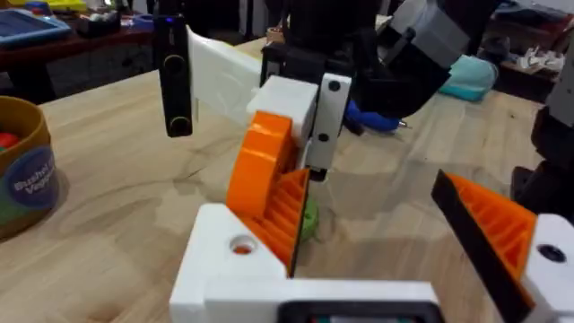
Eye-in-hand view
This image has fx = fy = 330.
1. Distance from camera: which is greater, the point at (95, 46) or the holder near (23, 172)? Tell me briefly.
It would be the point at (95, 46).
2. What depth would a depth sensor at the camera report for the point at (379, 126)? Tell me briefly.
22.5 inches from the camera.
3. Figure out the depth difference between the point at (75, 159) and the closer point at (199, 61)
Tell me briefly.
Approximately 7.6 inches.
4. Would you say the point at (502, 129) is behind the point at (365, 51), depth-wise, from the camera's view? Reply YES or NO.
YES.
